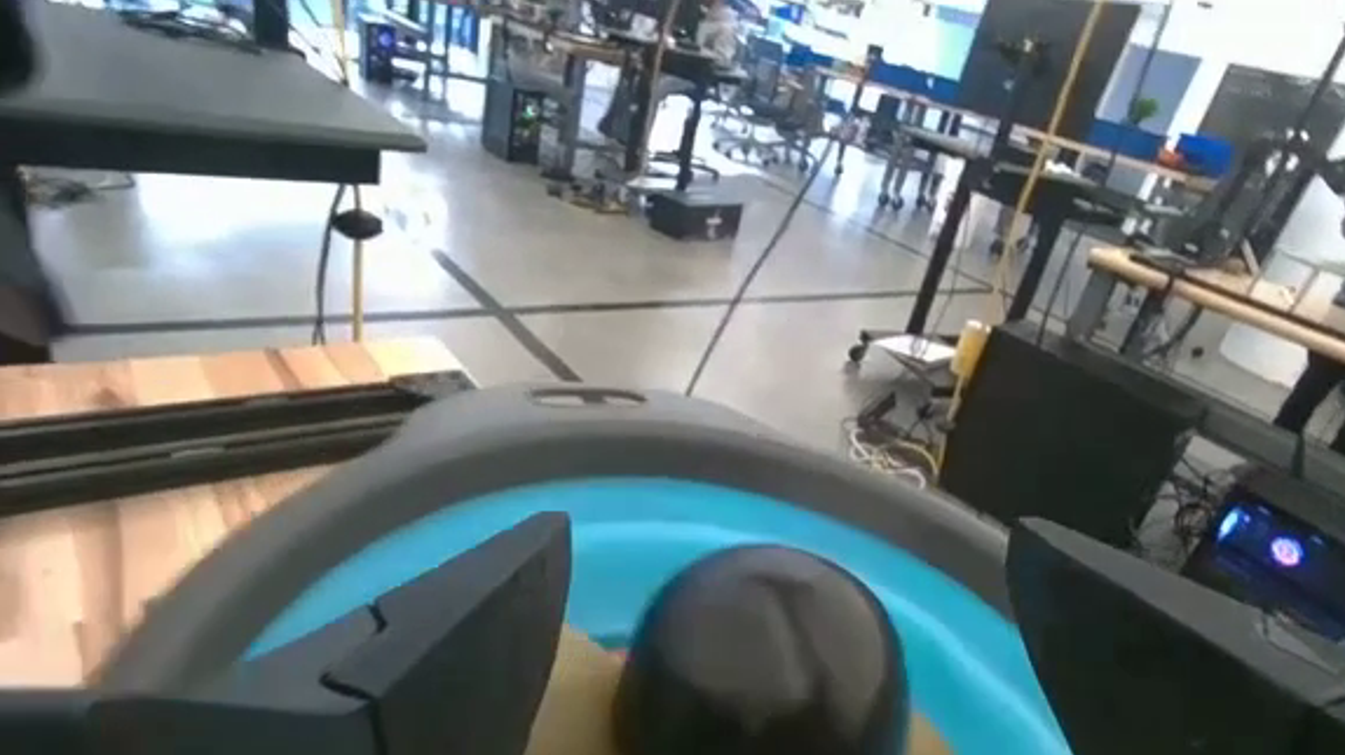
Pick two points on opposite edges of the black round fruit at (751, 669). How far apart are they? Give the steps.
True size ≈ 5.1 cm
Edges: (631, 645), (907, 700)
Apparent size = √((907 − 631)² + (700 − 645)²) = 281 px
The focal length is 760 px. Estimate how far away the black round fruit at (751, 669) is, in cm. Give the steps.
Depth = focal length × true size ÷ apparent size = 760 × 5.1 ÷ 281 = 13.8 cm
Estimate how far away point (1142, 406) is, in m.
2.000
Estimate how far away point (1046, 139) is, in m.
2.279
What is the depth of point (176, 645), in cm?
11.7
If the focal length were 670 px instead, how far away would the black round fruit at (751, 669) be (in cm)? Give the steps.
Depth = focal length × true size ÷ apparent size = 670 × 5.1 ÷ 281 = 12.2 cm
